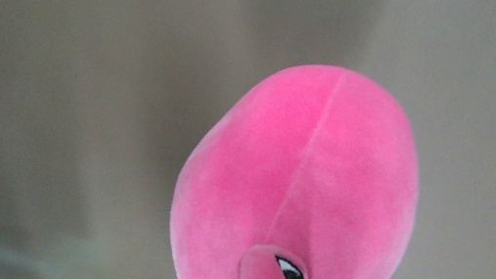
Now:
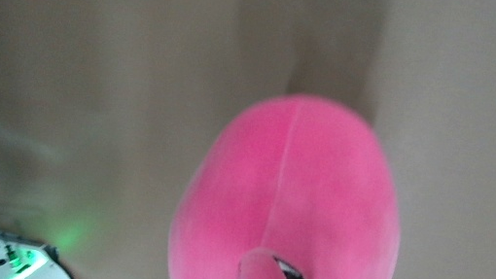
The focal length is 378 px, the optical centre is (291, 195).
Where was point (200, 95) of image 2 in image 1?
[167, 226]
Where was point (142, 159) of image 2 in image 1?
[124, 272]
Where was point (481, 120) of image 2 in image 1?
hidden
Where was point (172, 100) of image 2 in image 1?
[145, 229]
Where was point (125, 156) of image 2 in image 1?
[110, 270]
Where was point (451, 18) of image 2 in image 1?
hidden
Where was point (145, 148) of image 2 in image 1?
[126, 263]
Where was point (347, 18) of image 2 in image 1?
hidden
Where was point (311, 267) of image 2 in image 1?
moved
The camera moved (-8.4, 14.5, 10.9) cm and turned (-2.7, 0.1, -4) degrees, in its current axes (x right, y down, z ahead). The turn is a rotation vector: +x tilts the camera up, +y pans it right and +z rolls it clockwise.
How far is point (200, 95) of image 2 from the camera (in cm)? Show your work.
Match in image 1: (167, 226)
Lens distortion: small
With the camera's turn undone = (167, 226) rotated by (2.7, -0.1, 4) degrees = (165, 199)
Disparity in y = 199 - 95 = 104 px
Pixels from centre = 199 - 195 = 4 px
Depth = (focal length × move down - pixels from centre × move ahead) / disparity = (378 × 14.5 - 4 × 10.9) / 104 = (5481 - 43.6) / 104 = 5437.4 / 104 = 52.3 cm
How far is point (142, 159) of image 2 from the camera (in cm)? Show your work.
Match in image 1: (124, 272)
Lens distortion: small
With the camera's turn undone = (124, 272) rotated by (2.7, -0.1, 4) degrees = (120, 242)
Disparity in y = 242 - 159 = 83 px
Pixels from centre = 242 - 195 = 47 px
Depth = (focal length × move down - pixels from centre × move ahead) / disparity = (378 × 14.5 - 47 × 10.9) / 83 = (5481 - 512.3) / 83 = 4968.7 / 83 = 59.9 cm
